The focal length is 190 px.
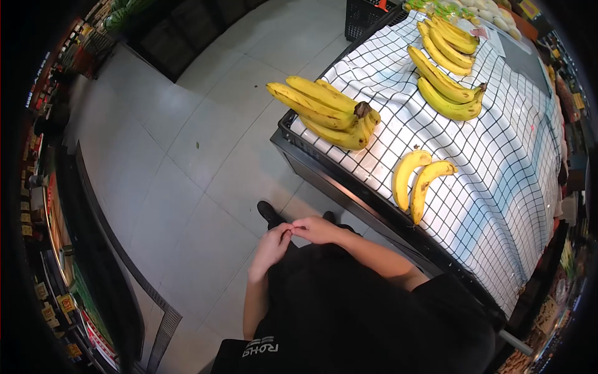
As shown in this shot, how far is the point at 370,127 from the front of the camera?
0.354 m

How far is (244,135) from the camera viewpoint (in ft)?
4.527

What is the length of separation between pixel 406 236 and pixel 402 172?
23.5cm

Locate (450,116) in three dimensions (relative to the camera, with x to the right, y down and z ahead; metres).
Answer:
(0.350, -0.183, 0.347)

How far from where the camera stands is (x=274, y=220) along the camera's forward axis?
4.062 feet

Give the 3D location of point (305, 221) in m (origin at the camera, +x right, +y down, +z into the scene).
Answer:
(-0.005, 0.075, 0.461)

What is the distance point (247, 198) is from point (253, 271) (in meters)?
1.073

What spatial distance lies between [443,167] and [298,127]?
391mm

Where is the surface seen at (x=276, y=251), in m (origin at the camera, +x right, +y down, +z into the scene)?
(-0.071, 0.135, 0.409)

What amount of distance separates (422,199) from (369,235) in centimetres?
101.0

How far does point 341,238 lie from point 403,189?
19.0 cm

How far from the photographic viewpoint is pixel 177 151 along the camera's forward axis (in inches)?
52.50

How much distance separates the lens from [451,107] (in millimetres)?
328

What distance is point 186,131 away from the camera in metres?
1.341

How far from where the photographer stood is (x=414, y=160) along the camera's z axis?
41.4cm

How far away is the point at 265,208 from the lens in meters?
1.286

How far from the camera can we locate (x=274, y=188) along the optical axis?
1.395m

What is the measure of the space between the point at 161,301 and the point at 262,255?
6.316 feet
